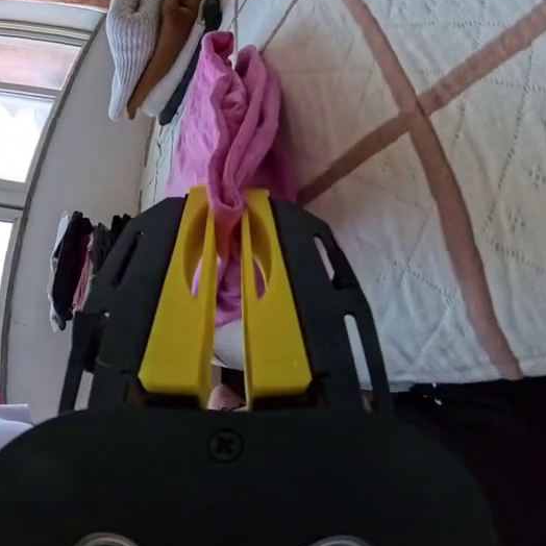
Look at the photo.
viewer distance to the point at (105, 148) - 112.3 cm
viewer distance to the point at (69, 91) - 107.4 cm
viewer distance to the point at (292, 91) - 19.6 cm
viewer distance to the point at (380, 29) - 12.1 cm
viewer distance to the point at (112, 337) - 6.6 cm
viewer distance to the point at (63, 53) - 127.7 cm
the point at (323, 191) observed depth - 16.9 cm
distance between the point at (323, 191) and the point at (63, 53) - 232.5 cm
